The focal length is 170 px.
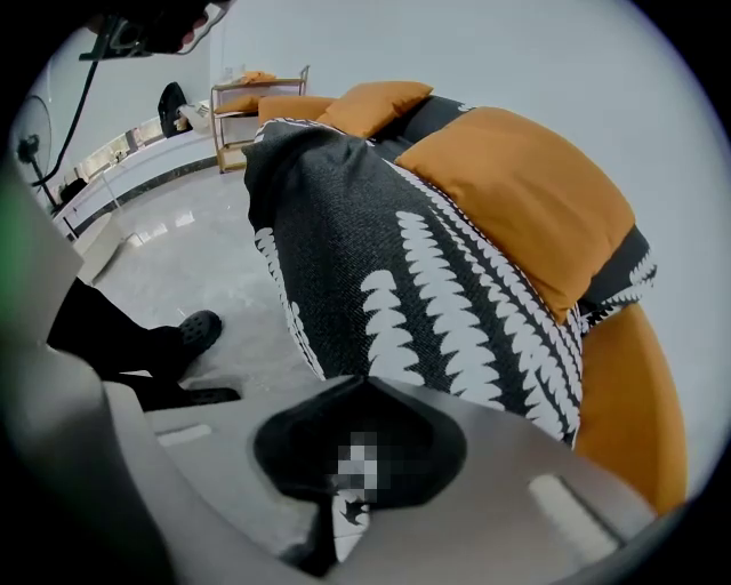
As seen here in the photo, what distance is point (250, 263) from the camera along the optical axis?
0.613 m

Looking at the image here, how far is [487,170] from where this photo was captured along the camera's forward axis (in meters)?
0.259

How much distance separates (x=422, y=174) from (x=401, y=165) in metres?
0.081

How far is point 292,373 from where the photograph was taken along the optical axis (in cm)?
44.5

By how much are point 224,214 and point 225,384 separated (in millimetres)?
878

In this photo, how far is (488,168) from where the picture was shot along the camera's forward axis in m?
0.258

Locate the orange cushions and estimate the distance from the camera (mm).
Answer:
[515, 193], 231 mm

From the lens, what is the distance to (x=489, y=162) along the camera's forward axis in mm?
258

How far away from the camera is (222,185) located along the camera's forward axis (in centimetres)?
90.9

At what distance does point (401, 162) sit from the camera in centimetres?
39.5

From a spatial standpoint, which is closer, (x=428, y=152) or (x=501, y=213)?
(x=501, y=213)

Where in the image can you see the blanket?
(376, 251)

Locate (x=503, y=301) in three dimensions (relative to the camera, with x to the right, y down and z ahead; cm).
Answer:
(17.7, 1.2, 18.8)

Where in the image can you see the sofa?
[634,389]

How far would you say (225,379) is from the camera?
0.381 meters

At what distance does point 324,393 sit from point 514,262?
0.343 m

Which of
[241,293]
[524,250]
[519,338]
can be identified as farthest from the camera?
[241,293]

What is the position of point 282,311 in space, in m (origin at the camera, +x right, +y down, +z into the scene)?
(-0.276, 0.065, 0.538)

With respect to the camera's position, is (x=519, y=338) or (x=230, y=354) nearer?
(x=519, y=338)

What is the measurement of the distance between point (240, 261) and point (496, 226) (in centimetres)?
82.7
